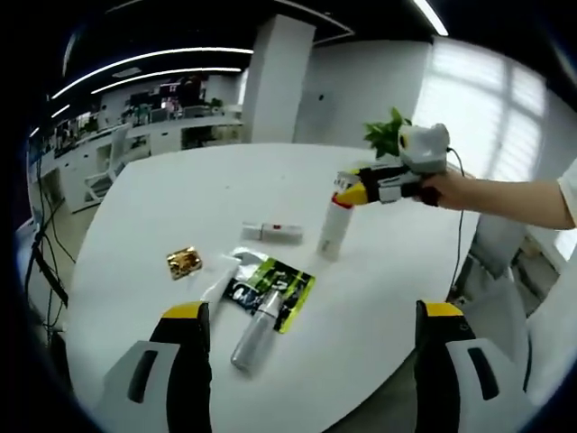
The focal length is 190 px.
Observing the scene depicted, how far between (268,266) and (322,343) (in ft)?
0.530

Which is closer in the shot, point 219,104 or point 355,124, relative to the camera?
point 355,124

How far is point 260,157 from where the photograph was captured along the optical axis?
848 millimetres

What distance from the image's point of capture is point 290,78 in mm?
2184

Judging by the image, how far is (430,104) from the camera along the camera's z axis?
5.292 feet

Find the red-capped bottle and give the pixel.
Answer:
(334, 221)

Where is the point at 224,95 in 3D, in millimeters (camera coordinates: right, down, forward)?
(-2330, -3554, 4091)

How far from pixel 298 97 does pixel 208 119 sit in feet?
4.559

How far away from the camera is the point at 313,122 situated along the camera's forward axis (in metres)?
3.051

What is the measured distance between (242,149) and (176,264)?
2.643ft

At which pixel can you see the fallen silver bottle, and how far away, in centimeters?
[253,332], 19.6 centimeters

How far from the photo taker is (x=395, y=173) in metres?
0.294

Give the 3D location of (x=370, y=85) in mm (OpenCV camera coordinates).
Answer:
(897, -1962, 2109)

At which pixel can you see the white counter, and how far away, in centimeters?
(207, 194), 49.3 centimeters

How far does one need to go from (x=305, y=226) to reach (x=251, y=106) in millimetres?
2640

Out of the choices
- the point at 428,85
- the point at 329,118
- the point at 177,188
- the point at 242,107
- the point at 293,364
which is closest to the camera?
the point at 293,364

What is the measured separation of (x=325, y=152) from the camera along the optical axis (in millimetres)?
1135

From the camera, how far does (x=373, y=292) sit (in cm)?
31.6

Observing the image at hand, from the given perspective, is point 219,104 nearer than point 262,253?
No

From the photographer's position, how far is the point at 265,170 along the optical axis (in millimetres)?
715
